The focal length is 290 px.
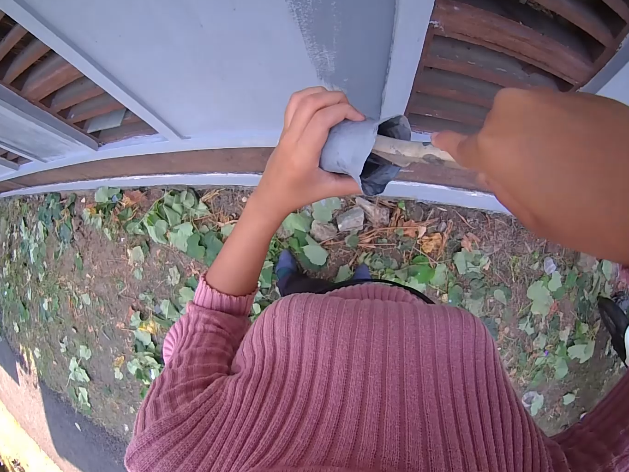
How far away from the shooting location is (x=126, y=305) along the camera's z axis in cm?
134.1

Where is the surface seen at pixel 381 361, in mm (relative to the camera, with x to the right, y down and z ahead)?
(50, 91, 190)

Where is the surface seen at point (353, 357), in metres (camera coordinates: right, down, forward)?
(0.030, 0.089, 0.194)

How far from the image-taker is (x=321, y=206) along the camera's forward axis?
1.272 m

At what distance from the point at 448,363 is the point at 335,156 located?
18.4 cm

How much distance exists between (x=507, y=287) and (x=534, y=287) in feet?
0.699

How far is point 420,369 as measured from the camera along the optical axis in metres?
0.181

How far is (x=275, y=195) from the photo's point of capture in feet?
0.865

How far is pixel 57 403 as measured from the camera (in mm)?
1214

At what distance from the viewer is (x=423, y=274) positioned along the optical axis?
124.0cm

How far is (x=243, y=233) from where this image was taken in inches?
11.46

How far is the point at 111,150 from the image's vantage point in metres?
0.828

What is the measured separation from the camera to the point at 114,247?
140.2 centimetres

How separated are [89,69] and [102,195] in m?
1.253

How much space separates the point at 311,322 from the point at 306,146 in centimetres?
14.1

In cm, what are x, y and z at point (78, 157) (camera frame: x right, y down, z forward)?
(-100.9, -36.2, 87.5)

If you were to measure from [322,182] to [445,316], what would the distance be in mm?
162
